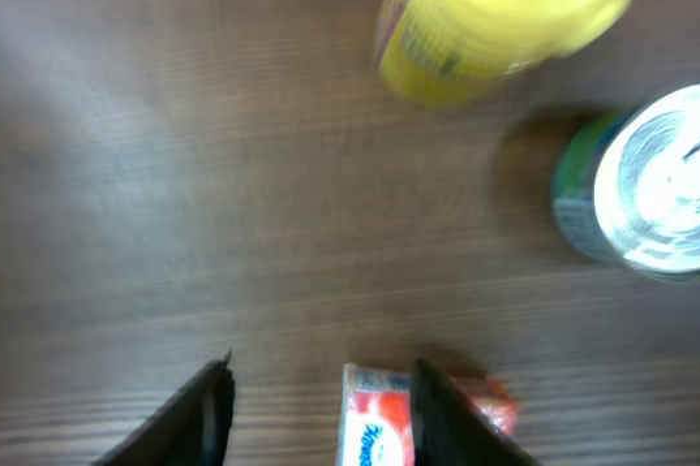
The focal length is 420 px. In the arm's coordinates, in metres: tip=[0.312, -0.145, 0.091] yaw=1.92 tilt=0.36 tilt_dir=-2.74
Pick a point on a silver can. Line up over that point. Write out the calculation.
Silver can: pixel (661, 218)
Spot straight below the gripper: (323, 283)
Error right in the image ≈ 0.130 m
Error up in the image ≈ 0.033 m
Image right, in the arm's axes = (cos(yaw), sin(yaw)) = (cos(1.92), sin(1.92)) = (-0.342, 0.940)
Image up, in the arm's axes = (-sin(yaw), cos(yaw)) = (-0.940, -0.342)
Move = error right × image right + error up × image up = 0.130 × (-0.342, 0.940) + 0.033 × (-0.940, -0.342) = (-0.075, 0.111) m
Target = tip + move = (0.312, -0.145) + (-0.075, 0.111) = (0.237, -0.034) m
Distance to move = √((-0.075)² + 0.111²) = 0.134 m
Already lined up (within 0.02 m)? 0.134 ≥ 0.02, so no
